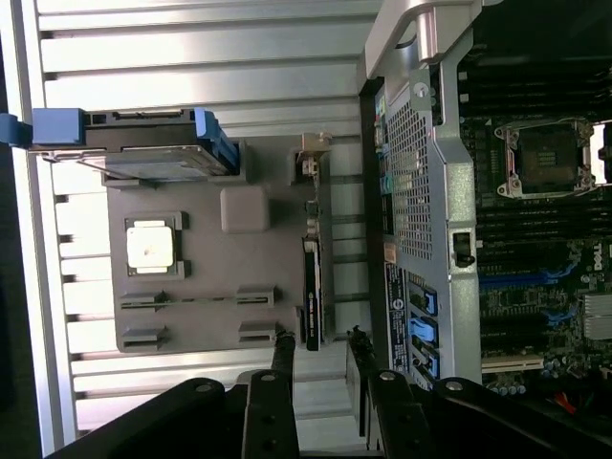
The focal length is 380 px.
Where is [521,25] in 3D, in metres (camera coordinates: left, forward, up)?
(-0.160, 0.276, 0.155)

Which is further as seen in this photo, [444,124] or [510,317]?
[510,317]

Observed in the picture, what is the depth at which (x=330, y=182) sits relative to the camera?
37.7 centimetres

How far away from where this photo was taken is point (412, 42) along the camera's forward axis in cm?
31.1

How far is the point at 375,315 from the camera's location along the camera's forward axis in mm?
370

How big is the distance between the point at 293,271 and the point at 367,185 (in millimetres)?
111

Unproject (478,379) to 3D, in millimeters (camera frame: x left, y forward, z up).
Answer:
(-100, 215, -84)

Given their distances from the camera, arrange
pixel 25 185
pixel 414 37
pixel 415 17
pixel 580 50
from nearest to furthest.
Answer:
pixel 415 17 < pixel 414 37 < pixel 580 50 < pixel 25 185

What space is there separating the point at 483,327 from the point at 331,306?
0.495ft

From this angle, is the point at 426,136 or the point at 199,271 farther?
the point at 199,271

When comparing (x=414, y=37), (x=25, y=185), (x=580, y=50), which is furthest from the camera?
(x=25, y=185)

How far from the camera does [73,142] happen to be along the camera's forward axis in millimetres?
212

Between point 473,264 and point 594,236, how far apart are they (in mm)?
243

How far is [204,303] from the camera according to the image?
1.216 feet

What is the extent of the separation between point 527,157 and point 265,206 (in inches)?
10.93

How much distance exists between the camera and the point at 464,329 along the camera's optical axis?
21.4 cm

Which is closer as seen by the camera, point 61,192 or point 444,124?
point 444,124

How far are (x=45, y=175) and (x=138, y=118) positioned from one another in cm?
22.1

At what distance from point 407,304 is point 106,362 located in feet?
1.010

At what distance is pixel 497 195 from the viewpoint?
1.190 ft

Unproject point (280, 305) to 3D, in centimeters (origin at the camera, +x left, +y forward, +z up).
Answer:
(2.4, 37.6, -7.1)

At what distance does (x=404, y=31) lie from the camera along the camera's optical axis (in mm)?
237

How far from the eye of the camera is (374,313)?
0.370 meters
